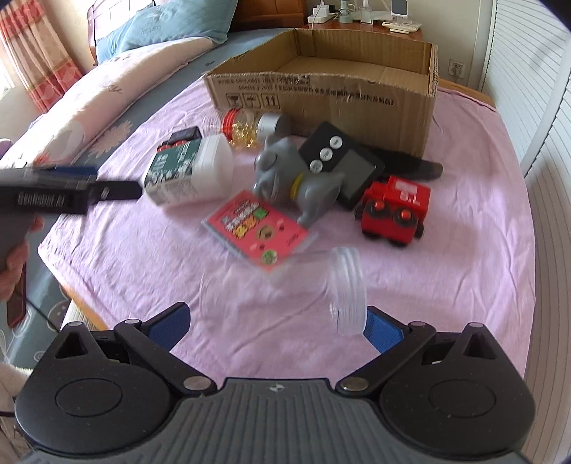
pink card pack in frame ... Yes
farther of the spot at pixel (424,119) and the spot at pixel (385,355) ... spot at pixel (424,119)
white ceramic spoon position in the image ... Not found
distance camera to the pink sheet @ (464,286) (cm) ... 16.2
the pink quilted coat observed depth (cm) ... Not in the image
